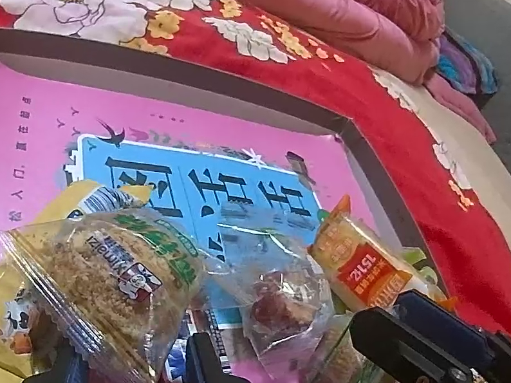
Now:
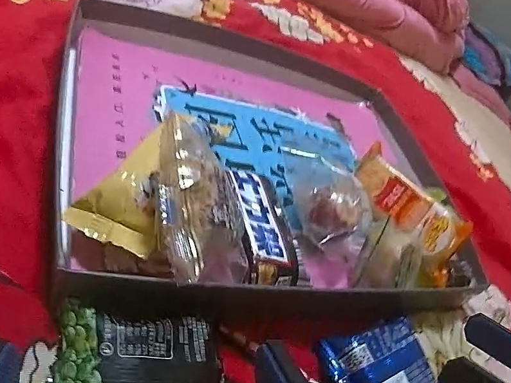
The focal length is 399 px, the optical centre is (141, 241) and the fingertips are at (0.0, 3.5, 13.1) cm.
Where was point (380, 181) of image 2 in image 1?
[347, 250]
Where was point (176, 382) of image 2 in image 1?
out of view
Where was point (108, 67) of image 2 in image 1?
[15, 115]
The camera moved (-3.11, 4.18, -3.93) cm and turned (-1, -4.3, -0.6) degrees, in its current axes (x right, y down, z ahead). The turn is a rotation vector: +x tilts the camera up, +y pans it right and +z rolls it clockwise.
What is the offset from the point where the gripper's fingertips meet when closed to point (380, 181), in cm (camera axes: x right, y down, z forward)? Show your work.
In image 1: (347, 250)
Lens distortion: too large to triangulate
Estimated depth ≈ 22.4 cm
Right of the camera ≈ 15.6 cm
Down from the camera ≈ -3.9 cm
Offset = (right, down, depth) - fingertips = (15.6, -3.9, 22.4) - (0.0, 3.5, 13.1) = (15.6, -7.4, 9.3) cm
Would closing now pinch that exact spot? no
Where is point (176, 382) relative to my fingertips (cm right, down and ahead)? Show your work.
In image 1: out of view, so can't triangulate
Estimated depth ≈ 13.0 cm
Right of the camera ≈ 1.2 cm
Down from the camera ≈ 4.8 cm
Offset = (right, down, depth) - fingertips = (1.2, 4.8, 13.0) - (0.0, 3.5, 13.1) = (1.2, 1.3, -0.1) cm
Would closing now pinch that exact spot? maybe
